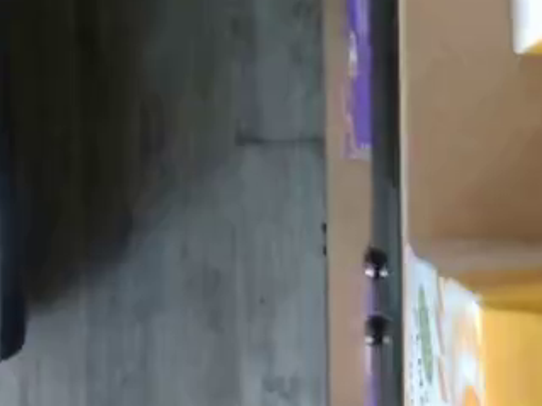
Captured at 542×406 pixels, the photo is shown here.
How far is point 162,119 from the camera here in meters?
0.989

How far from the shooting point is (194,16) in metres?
0.989

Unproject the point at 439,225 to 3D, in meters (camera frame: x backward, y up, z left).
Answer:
(-0.259, -0.006, -0.043)

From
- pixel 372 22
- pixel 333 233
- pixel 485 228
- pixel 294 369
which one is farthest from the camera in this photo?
pixel 294 369

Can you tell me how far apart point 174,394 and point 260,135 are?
25.8 centimetres

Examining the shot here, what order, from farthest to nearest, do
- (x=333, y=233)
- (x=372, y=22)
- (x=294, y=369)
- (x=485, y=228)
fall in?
(x=294, y=369) > (x=333, y=233) > (x=372, y=22) > (x=485, y=228)

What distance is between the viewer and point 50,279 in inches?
39.00

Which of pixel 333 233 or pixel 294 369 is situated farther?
pixel 294 369

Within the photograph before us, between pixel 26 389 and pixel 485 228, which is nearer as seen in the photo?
pixel 485 228

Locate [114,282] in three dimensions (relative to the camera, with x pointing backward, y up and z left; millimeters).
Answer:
(-989, -74, 145)

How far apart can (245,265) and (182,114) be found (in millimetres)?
156

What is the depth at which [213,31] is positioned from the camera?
98.9cm

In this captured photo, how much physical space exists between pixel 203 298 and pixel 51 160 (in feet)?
0.626

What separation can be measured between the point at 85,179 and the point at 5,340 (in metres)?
0.193

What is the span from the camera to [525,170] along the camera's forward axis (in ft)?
0.849

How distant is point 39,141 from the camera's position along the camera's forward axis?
991mm

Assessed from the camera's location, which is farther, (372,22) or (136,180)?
(136,180)

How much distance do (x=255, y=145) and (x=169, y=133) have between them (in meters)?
0.082

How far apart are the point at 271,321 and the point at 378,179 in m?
0.687

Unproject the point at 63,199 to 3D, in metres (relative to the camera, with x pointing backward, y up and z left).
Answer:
(-0.991, 0.004, 0.192)

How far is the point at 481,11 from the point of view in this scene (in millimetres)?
259

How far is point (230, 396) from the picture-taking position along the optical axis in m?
0.985

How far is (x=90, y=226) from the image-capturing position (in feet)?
3.248
